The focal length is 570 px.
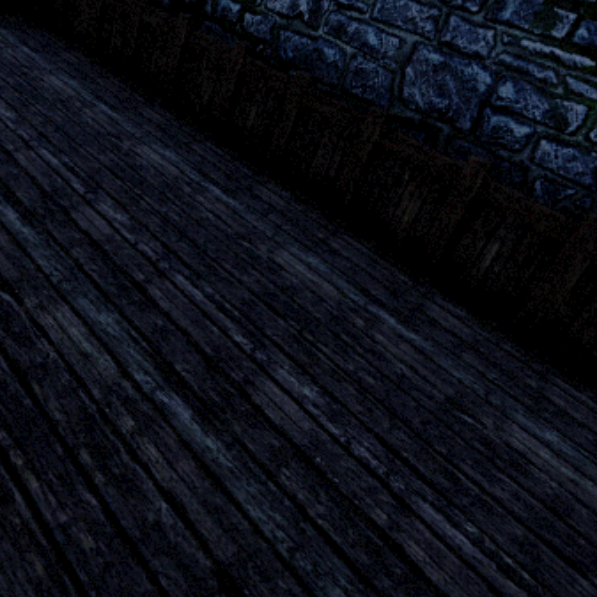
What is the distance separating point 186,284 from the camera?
378 centimetres

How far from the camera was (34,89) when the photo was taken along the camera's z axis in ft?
18.9

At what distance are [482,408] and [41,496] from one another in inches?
107

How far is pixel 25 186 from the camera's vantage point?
13.2 ft

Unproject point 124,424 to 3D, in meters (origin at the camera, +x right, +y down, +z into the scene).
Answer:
(-0.84, 0.59, 2.66)

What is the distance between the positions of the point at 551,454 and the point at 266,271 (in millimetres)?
2117

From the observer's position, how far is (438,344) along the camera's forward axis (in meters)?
4.33

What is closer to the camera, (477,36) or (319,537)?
(319,537)

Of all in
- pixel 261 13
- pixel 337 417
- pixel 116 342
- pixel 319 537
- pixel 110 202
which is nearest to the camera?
pixel 319 537

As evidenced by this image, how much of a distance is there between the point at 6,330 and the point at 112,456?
3.11 ft

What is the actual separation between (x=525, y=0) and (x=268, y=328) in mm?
3321

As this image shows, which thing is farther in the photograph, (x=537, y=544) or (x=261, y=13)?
(x=261, y=13)

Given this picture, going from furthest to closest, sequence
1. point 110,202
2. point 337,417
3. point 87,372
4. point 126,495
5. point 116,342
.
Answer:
point 110,202
point 337,417
point 116,342
point 87,372
point 126,495

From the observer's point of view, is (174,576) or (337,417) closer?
(174,576)

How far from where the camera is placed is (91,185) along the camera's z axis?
4.43 meters

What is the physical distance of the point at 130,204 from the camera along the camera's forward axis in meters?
4.39

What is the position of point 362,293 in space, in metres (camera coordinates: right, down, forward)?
(0.45, -0.06, 4.55)

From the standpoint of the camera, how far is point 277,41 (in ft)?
19.9

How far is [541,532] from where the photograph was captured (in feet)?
10.4

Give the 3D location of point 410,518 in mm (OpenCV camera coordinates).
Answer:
(491, 1020, 2907)

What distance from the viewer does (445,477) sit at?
127 inches

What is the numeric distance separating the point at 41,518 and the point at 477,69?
15.3ft

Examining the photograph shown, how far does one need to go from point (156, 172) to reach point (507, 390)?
334 centimetres
